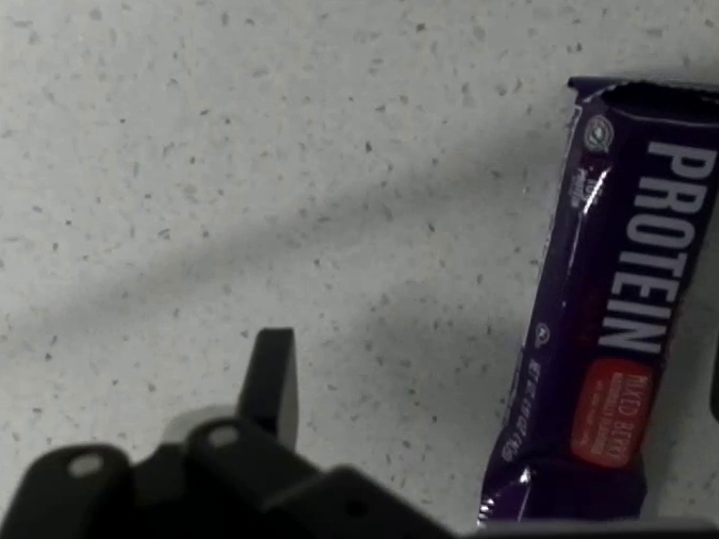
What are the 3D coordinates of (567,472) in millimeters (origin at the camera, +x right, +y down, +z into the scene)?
(61, 59, 228)

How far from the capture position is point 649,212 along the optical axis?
0.654 ft

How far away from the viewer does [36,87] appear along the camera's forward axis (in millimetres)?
216

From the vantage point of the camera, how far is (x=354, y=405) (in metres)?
0.243

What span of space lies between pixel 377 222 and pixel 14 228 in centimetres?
10.8

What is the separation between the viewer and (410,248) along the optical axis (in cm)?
22.5

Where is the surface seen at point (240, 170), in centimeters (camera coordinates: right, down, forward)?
(-3.4, -2.8, 22.0)

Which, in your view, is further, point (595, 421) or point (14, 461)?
point (14, 461)

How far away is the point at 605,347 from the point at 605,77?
0.072m

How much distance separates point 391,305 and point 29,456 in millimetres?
131

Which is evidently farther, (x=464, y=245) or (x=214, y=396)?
(x=214, y=396)

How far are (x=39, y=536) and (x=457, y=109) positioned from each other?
15.5 cm

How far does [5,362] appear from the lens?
0.804 feet

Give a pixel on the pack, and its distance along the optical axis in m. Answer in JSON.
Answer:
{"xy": [618, 307], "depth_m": 0.208}

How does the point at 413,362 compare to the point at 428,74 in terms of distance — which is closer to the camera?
the point at 428,74

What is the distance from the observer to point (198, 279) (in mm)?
232

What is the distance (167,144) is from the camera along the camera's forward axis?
0.219 meters

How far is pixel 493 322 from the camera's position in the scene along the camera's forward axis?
0.231m
